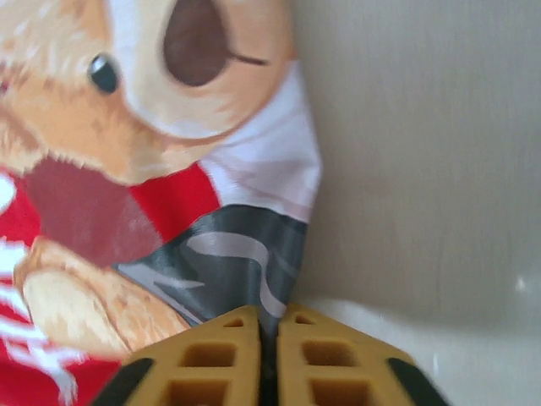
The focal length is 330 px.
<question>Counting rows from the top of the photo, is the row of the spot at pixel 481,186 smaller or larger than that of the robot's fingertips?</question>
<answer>The row number is smaller for the spot at pixel 481,186.</answer>
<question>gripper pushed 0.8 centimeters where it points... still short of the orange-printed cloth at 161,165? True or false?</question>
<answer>True</answer>
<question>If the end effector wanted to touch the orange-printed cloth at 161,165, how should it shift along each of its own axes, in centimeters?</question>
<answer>Move the gripper 3.1 centimeters left, 3.9 centimeters up and 2.0 centimeters forward.</answer>
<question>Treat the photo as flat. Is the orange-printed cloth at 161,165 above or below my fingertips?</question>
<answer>The orange-printed cloth at 161,165 appears above the fingertips in the photo.</answer>
